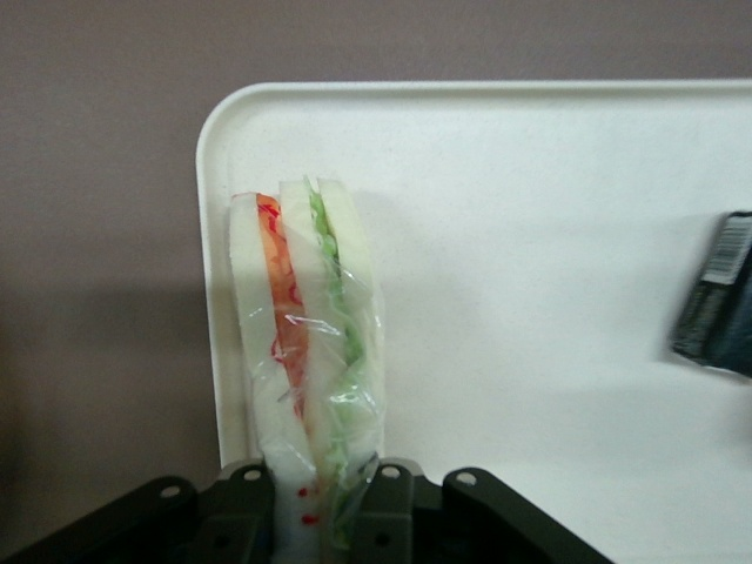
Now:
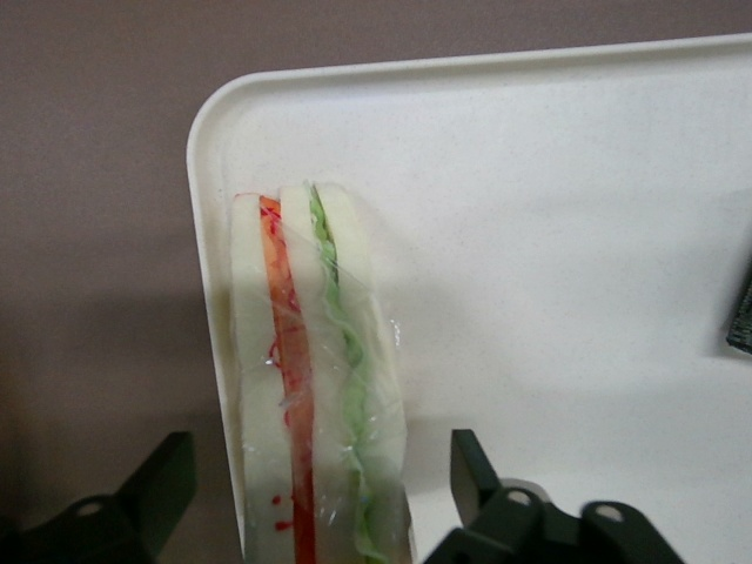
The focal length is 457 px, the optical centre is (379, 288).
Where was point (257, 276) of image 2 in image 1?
[257, 270]
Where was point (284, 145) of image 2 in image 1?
[287, 149]
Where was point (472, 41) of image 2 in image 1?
[463, 67]
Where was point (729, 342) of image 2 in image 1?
[672, 349]
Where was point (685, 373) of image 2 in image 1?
[634, 375]
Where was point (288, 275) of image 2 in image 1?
[289, 270]
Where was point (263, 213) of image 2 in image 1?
[262, 210]
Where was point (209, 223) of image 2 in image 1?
[213, 217]
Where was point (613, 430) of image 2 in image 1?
[570, 424]
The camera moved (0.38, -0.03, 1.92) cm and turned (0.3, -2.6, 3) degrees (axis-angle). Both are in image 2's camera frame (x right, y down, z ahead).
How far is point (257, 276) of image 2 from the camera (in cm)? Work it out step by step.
Match in image 1: (257, 270)
Lens distortion: small
Without the rotation = (257, 270) rotated by (-0.3, 2.6, -3) degrees = (278, 278)
Disparity in x = 278 - 257 = 21 px
Pixels from centre = 278 - 379 = -101 px
Depth = (focal length * move right - pixels from centre * move ahead) / disparity = (457 * 0.38 - (-101) * 1.92) / 21 = (173.66 - (-193.92)) / 21 = 367.58 / 21 = 17.5 cm
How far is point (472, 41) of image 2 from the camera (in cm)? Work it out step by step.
Match in image 1: (463, 67)
Lens distortion: small
Without the rotation = (463, 67) rotated by (-0.3, 2.6, -3) degrees = (473, 63)
Disparity in y = 63 - 41 = 22 px
Pixels from centre = 63 - 288 = -225 px
Depth = (focal length * move down - pixels from centre * move ahead) / disparity = (457 * (-0.03) - (-225) * 1.92) / 22 = (-13.71 - (-432)) / 22 = 418.29 / 22 = 19.0 cm
